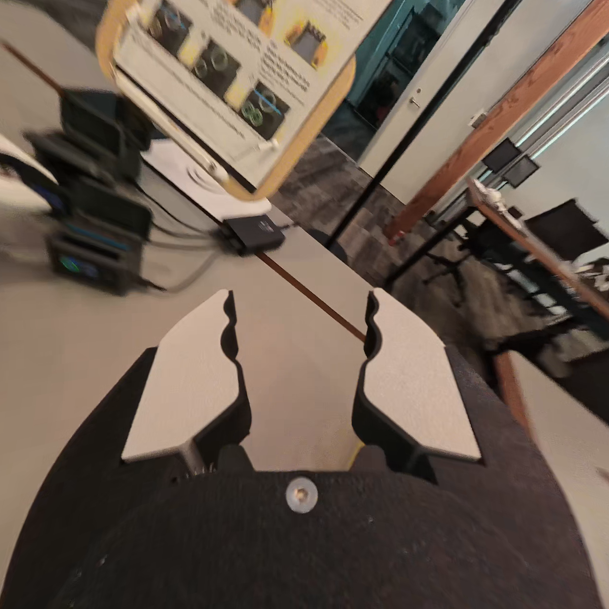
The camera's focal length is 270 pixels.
From where the picture was taken, the spot at (123, 298) is about 1.0 feet away.
Weighing the spot at (579, 275) against the spot at (428, 296) for camera distance, the nearer is the spot at (579, 275).
Along the camera's viewing axis, the spot at (575, 110) is 9.8 feet out.
The distance separating the spot at (601, 471) and the spot at (428, 296) is roughly 6.8 feet.
The spot at (518, 26) appears at a camera distance of 8.5 feet.
Of the spot at (237, 33) and the spot at (601, 471), the one farther from the camera is the spot at (601, 471).
